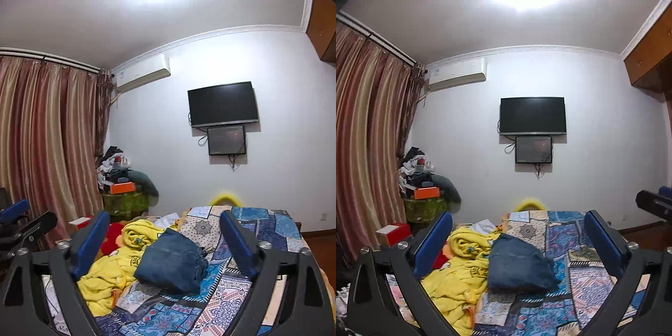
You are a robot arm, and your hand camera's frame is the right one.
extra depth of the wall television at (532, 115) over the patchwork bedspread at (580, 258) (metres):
1.1
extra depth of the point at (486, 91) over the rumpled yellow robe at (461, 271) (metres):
1.3
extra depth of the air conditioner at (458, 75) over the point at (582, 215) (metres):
0.7
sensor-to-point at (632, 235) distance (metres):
1.4
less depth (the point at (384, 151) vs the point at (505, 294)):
point at (505, 294)
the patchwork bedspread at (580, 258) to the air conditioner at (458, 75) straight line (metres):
2.2
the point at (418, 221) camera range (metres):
1.5
